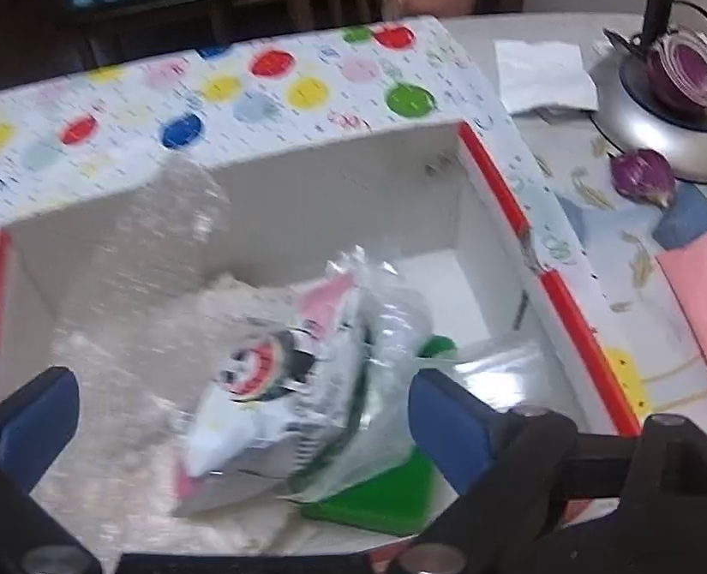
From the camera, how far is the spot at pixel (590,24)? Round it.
62 cm.
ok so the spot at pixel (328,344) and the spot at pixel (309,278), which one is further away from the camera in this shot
The spot at pixel (309,278).
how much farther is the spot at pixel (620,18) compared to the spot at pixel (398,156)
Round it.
26 cm.
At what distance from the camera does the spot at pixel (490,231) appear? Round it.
35 cm.
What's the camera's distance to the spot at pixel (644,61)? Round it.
50 cm.
